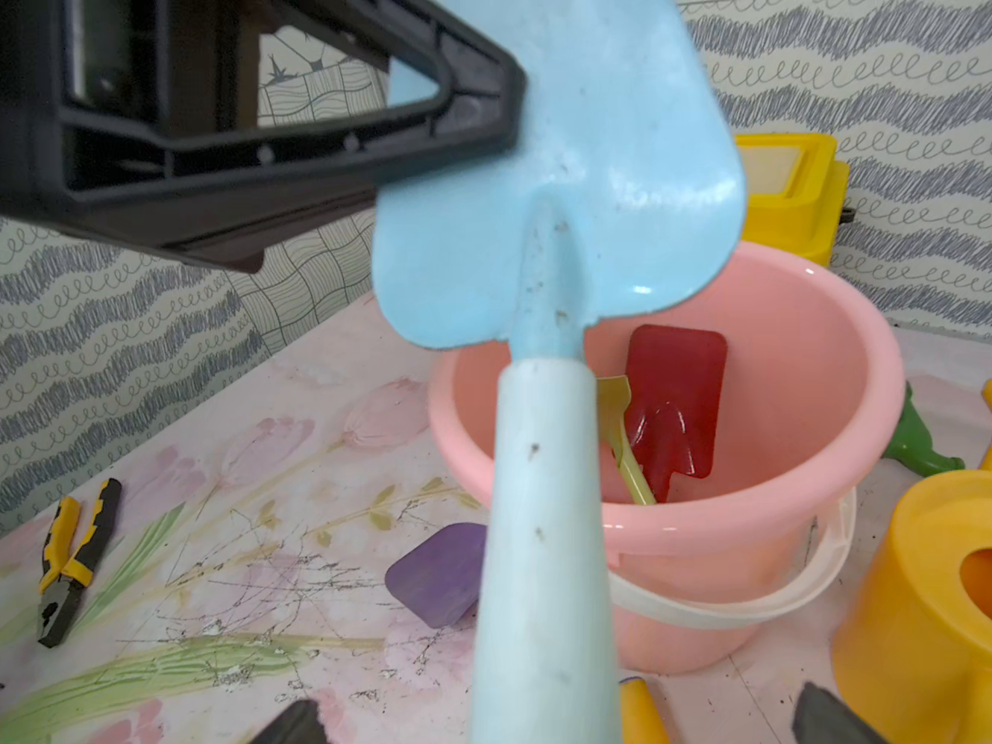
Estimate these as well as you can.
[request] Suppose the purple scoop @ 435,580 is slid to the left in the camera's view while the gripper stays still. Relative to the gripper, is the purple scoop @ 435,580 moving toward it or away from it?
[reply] away from it
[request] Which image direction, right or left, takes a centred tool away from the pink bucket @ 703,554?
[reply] left
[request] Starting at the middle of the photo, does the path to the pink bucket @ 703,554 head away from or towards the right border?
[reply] towards
